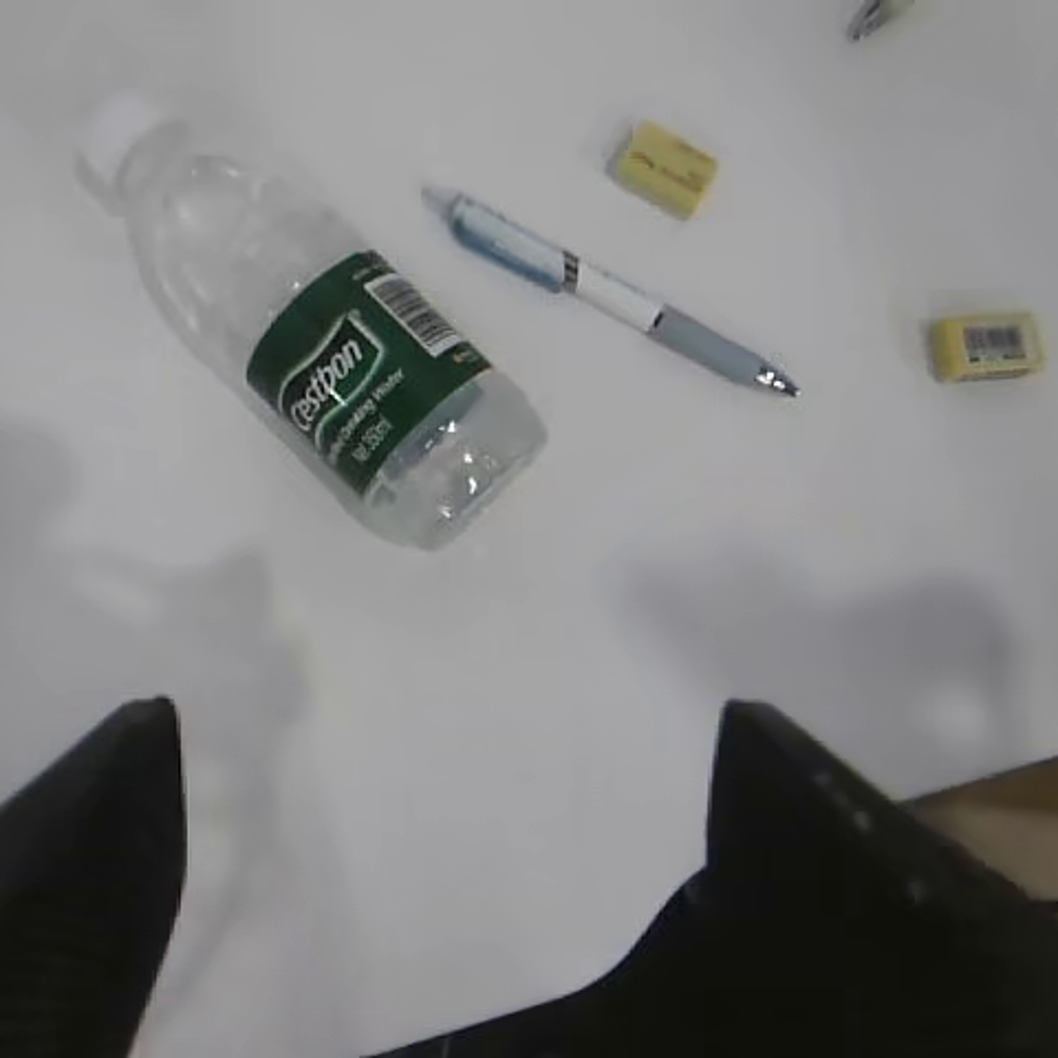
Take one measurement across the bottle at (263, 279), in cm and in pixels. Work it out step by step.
Real span ≈ 18.5 cm
Endpoints: (96, 112), (488, 503)
Apparent span = √((488 − 96)² + (503 − 112)²) = 554 px
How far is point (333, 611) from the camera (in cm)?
34.8
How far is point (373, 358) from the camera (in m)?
0.312
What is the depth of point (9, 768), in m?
0.329
